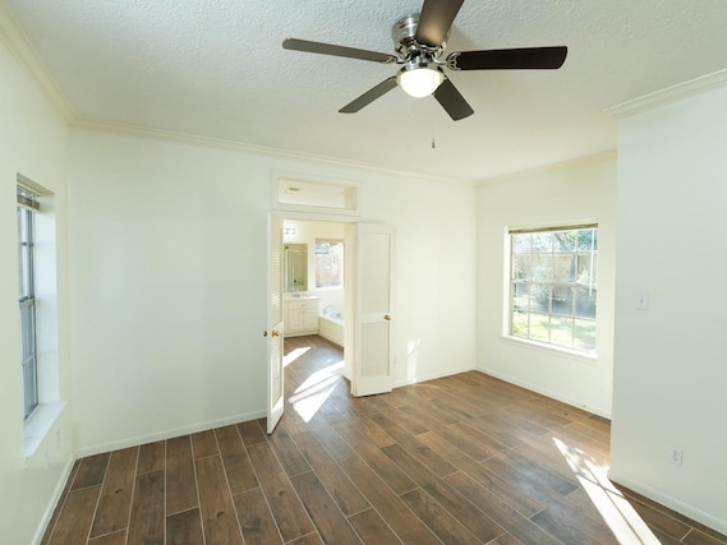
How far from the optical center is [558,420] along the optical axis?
336 centimetres

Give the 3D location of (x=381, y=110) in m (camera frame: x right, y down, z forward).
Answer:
(0.14, -1.18, 2.50)

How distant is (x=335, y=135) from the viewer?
3.06 m

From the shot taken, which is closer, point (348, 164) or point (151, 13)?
point (151, 13)

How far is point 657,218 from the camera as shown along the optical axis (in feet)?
7.25

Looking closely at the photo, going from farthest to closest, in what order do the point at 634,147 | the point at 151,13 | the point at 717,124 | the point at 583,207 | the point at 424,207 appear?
1. the point at 424,207
2. the point at 583,207
3. the point at 634,147
4. the point at 717,124
5. the point at 151,13

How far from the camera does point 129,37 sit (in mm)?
1759

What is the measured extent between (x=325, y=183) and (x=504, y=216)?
2.37 meters

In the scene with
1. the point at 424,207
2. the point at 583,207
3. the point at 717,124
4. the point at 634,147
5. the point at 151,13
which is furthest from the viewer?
the point at 424,207

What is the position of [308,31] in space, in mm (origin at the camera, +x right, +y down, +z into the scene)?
(-262, -1172, 1682)

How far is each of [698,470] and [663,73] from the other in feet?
7.95

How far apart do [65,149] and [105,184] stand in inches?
12.9

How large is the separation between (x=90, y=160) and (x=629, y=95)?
400 cm

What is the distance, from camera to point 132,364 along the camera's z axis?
3.02 metres

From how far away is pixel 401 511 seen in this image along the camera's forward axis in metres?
2.19

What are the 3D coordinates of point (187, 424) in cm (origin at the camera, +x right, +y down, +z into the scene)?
(-161, 140, 323)

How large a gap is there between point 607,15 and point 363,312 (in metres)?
3.20

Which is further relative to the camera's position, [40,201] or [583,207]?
[583,207]

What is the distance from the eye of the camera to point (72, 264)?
9.25 feet

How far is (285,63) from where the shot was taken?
1.93 m

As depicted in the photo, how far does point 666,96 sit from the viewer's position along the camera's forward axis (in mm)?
2117

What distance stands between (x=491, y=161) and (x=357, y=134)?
1.64 m

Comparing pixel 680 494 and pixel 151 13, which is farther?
pixel 680 494
